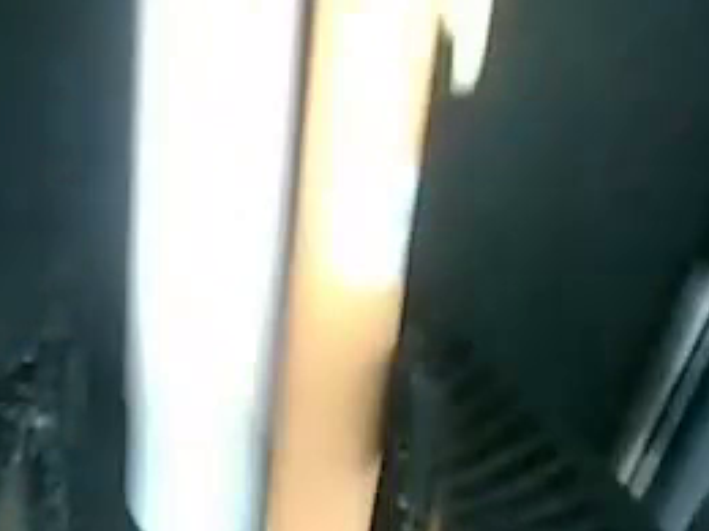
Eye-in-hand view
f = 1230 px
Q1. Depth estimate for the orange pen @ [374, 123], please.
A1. 0.11 meters.

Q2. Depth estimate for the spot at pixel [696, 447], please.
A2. 0.14 meters.

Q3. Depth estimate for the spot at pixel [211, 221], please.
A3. 0.11 meters.

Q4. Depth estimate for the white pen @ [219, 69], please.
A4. 0.11 meters.

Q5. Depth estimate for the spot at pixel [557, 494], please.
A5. 0.11 meters.

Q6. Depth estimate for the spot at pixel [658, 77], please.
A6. 0.12 meters.

